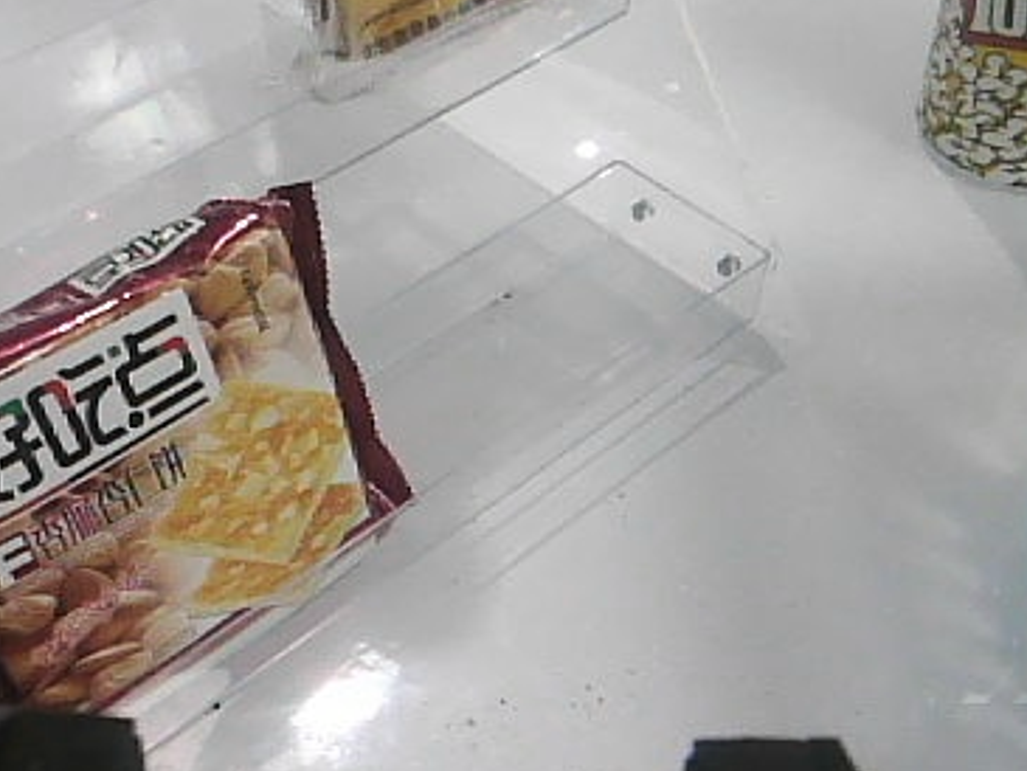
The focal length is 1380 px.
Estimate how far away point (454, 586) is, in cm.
45.4
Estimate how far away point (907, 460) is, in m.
0.487
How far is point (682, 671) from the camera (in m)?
0.432
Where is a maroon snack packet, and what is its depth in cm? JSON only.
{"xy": [130, 465], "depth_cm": 37.2}
